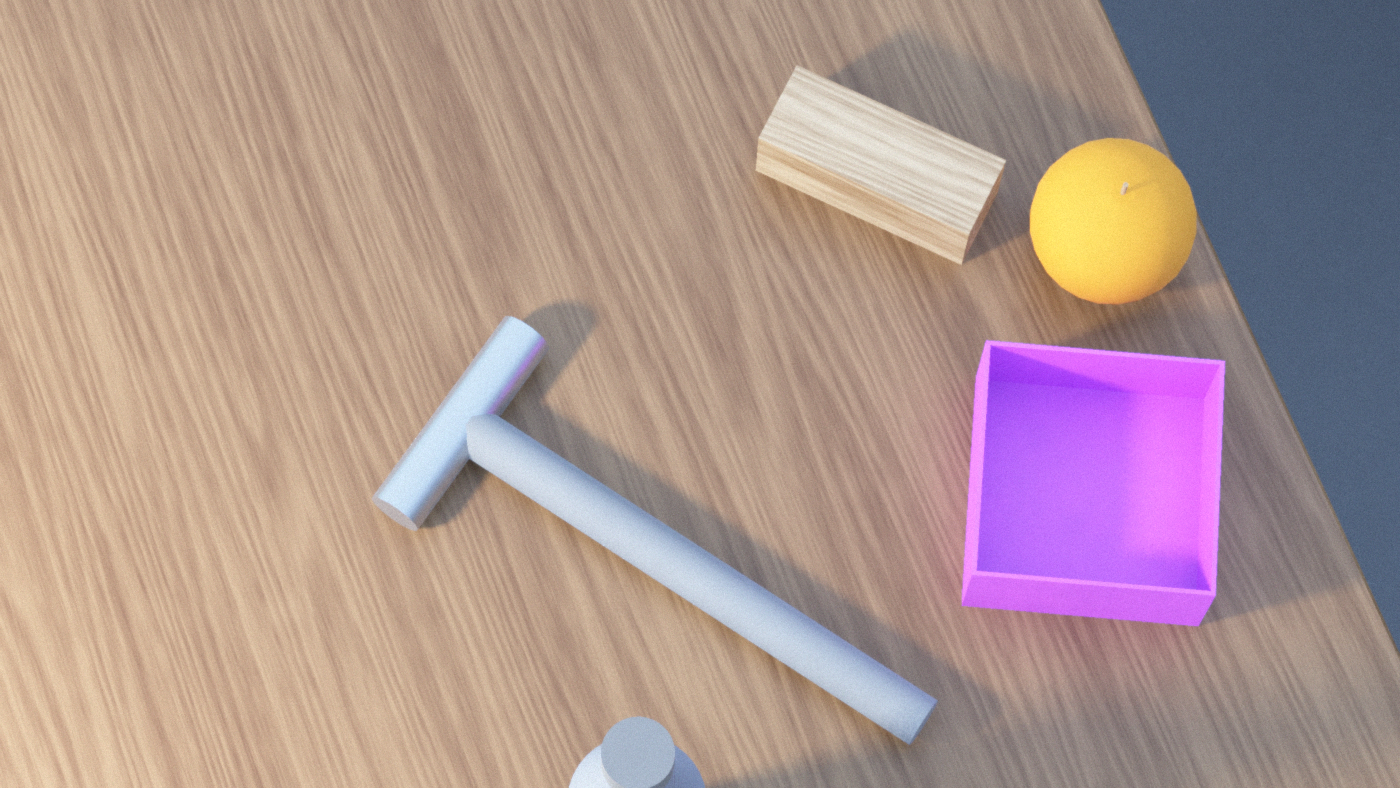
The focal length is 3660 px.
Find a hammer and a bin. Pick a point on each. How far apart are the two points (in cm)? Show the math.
Hammer: at (626, 530), depth ≈ 172.2 cm
Bin: at (1094, 483), depth ≈ 175.8 cm
Difference in the image plane ≈ 22.5 cm
Depth difference = 175.8 - 172.2 = 3.6 cm
Straight-line distance = √(difference in the image plane² + depth difference²) = √(22.5² + 3.6²) = 22.8 cm
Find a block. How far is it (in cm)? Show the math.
Location: (879, 164)
Edge pixels: (771, 115), (986, 214)
Apparent size = √((986 - 771)² + (214 - 115)²) = 237 px
Real size ≈ 11.5 cm
Distance from the camera = focal length × real size / apparent size = 3660 × 11.5 / 237 = 177.6 cm
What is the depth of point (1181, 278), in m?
1.796
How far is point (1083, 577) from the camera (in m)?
1.742
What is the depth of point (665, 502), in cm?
175.3
